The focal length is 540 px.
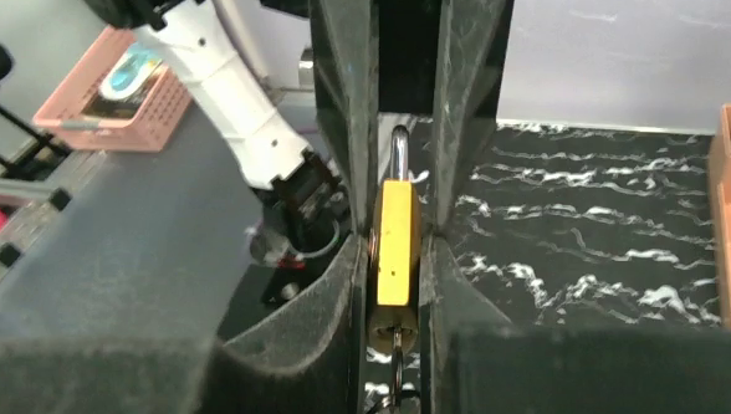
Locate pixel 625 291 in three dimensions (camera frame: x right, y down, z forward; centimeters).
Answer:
(27.8, 9.1, 55.0)

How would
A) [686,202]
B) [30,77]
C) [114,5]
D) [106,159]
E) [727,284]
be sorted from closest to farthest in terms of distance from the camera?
[114,5], [727,284], [686,202], [106,159], [30,77]

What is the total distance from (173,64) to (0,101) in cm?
210.5

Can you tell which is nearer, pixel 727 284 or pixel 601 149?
pixel 727 284

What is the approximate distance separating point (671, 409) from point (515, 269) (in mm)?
598

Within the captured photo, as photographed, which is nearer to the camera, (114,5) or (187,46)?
(114,5)

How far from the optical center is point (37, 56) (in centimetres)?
232.8

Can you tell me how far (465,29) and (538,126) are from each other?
63.2 centimetres

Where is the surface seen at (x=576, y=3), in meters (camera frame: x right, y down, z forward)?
(0.264, -0.256, 0.638)

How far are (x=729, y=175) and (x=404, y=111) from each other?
1.628ft

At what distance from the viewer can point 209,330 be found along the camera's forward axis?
668mm

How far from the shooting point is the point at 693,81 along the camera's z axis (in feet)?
2.156

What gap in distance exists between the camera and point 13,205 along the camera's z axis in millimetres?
928

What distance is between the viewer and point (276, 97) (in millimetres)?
954

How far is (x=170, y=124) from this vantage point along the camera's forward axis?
0.951 meters

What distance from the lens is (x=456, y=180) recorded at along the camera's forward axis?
152mm

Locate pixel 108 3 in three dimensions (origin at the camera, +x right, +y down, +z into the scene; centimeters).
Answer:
(-20.5, -16.5, 45.1)

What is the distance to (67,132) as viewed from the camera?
94.4cm

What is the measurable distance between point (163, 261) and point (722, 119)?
0.722 meters

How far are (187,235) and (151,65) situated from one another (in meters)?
0.392

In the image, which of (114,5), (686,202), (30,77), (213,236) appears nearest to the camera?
(114,5)

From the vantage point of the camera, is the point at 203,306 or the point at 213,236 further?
the point at 213,236

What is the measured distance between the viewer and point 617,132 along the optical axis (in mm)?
696
